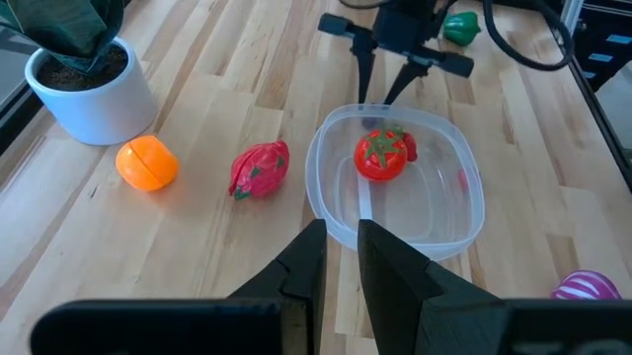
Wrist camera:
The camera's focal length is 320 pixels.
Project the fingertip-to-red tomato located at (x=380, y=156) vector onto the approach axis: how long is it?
9.0 in.

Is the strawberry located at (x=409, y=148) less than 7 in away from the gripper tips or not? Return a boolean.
False

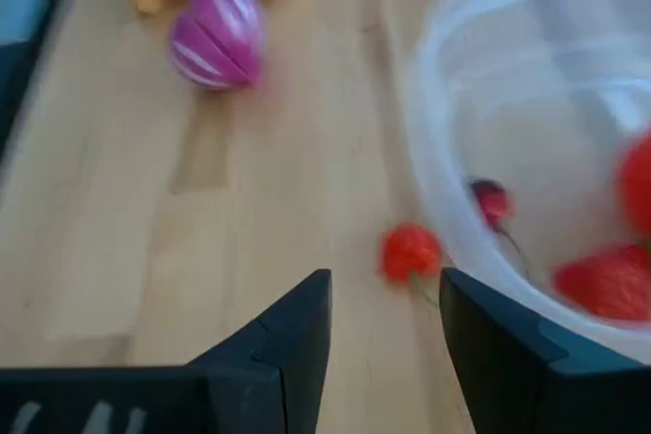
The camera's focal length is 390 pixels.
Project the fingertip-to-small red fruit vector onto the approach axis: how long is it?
2.0 in.

